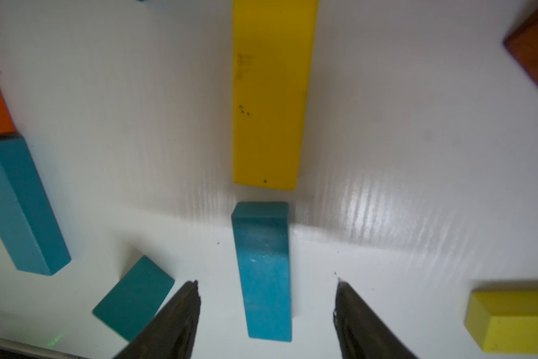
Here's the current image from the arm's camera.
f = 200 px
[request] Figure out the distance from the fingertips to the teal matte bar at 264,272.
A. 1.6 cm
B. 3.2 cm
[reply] A. 1.6 cm
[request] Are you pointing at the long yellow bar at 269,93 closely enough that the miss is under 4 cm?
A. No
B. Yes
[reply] A. No
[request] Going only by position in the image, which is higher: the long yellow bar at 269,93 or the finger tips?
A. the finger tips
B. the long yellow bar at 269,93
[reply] B. the long yellow bar at 269,93
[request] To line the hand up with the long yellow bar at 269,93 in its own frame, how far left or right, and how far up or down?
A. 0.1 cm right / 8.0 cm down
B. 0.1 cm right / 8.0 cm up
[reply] B. 0.1 cm right / 8.0 cm up
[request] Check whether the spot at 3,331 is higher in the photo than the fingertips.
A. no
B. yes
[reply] A. no
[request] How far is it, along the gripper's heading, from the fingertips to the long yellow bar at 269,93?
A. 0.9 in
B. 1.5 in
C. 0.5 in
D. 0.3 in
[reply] A. 0.9 in
